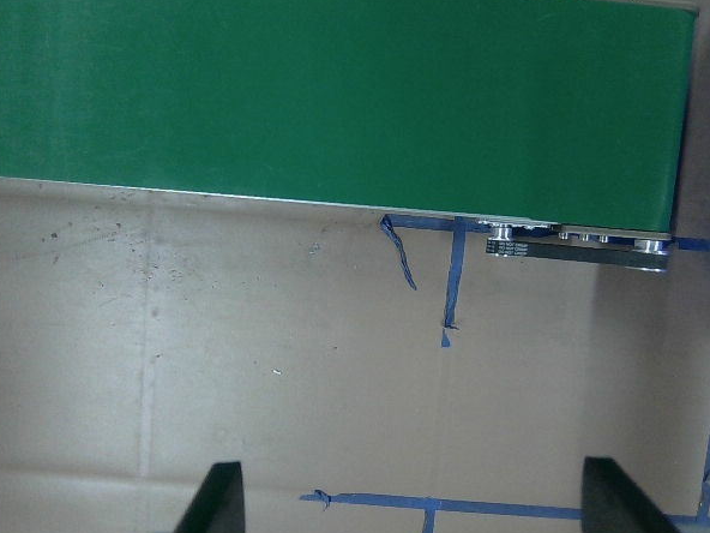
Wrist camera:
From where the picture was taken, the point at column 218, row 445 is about 0.473 m away.
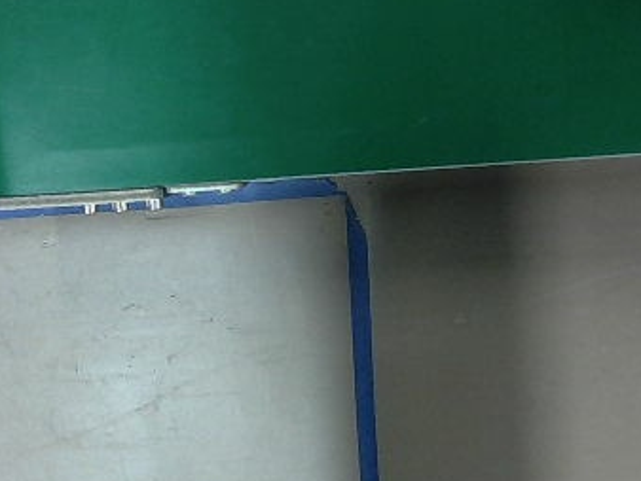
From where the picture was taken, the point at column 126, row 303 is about 0.447 m away.
